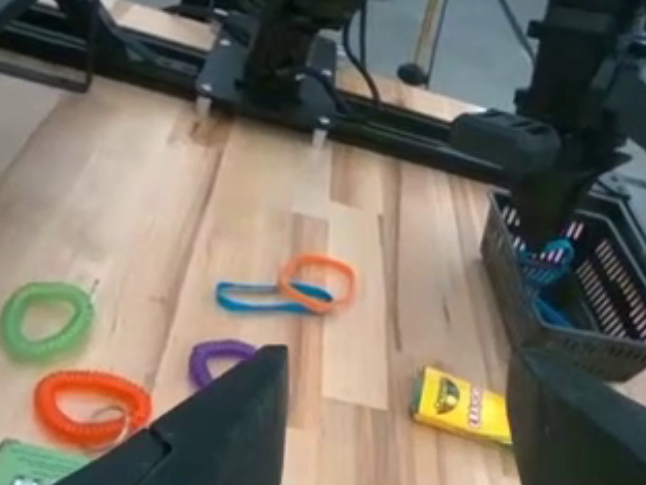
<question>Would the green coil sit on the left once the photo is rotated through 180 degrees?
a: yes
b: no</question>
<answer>b</answer>
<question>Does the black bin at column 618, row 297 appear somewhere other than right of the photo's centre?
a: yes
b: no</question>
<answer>b</answer>
